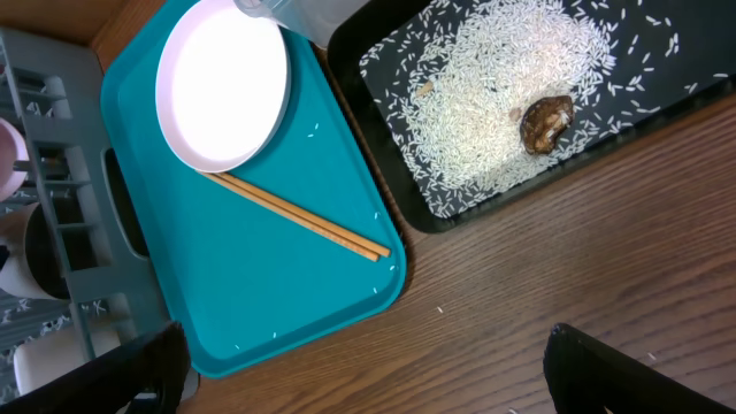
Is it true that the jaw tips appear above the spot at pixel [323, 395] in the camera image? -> Yes.
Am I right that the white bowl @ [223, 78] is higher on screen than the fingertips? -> Yes.
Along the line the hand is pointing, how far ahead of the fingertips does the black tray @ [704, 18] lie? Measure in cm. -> 19.1 centimetres.
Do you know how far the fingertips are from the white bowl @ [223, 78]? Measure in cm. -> 38.8 centimetres.
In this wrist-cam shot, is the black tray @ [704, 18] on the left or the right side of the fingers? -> Right.
